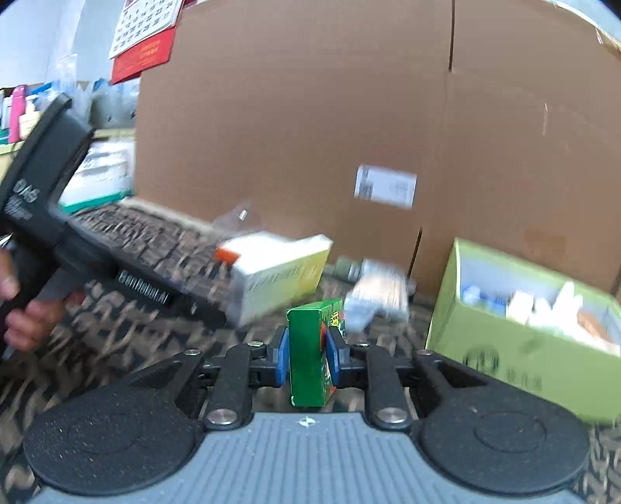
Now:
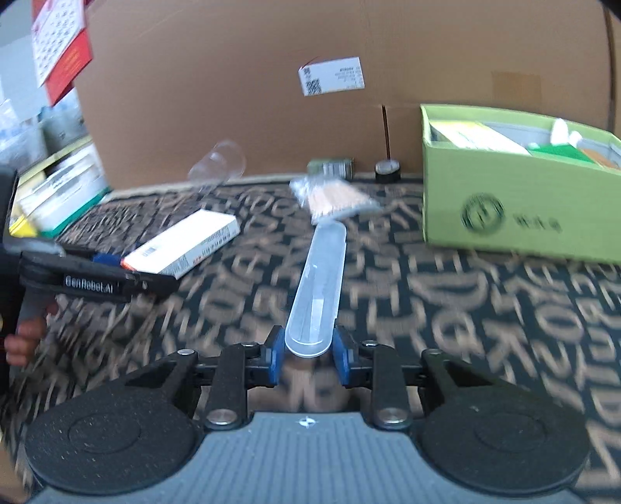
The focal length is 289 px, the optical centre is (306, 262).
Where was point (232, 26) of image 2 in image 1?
[313, 98]
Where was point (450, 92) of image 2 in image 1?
[485, 235]
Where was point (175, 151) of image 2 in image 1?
[211, 190]
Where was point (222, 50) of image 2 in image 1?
[294, 116]
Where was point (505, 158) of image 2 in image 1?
[517, 326]
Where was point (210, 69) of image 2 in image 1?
[276, 129]
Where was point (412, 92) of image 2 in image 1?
[452, 224]
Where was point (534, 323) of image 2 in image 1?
hidden
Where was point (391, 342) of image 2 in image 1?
hidden
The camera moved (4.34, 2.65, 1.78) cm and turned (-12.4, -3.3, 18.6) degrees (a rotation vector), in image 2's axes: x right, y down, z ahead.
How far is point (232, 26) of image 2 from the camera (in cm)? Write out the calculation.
In image 1: (313, 98)
Lens distortion: too large to triangulate
Depth: about 29.5 cm
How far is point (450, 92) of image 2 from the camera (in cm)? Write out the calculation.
In image 1: (485, 235)
Lens distortion: too large to triangulate
Depth: about 26.8 cm
